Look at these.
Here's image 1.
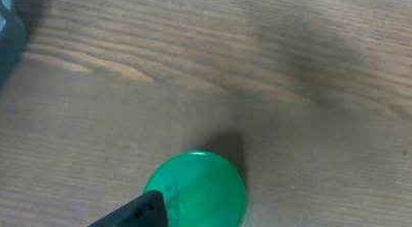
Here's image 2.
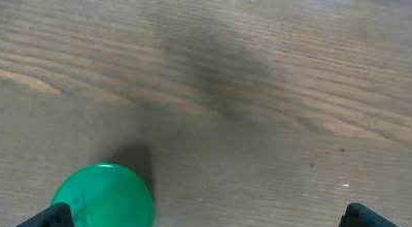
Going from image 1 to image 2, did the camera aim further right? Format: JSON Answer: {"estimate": "yes"}
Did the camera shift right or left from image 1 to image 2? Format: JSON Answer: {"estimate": "right"}
